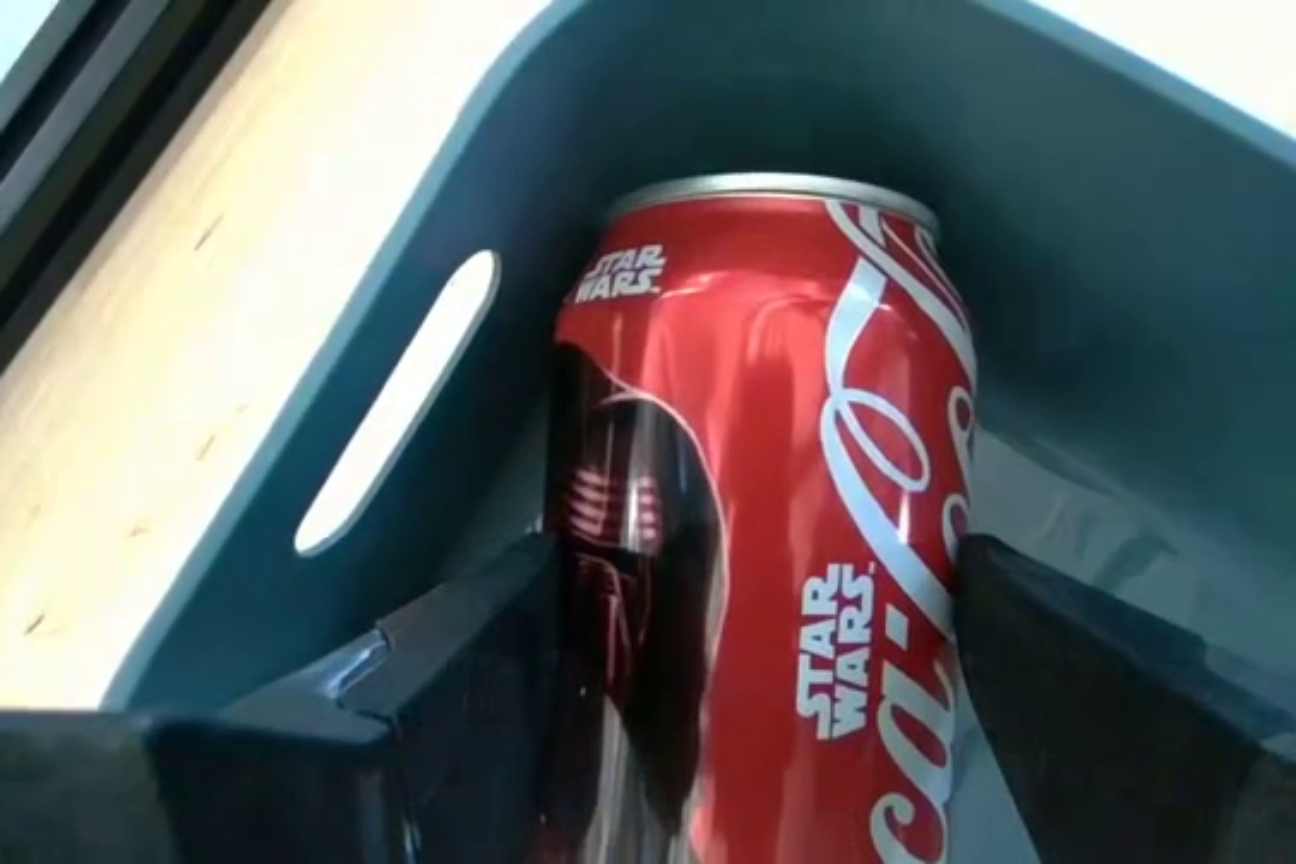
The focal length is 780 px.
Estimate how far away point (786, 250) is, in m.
0.095
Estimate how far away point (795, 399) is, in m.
0.092
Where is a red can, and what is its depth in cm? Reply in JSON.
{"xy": [764, 356], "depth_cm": 9.2}
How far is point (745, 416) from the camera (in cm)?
9.2
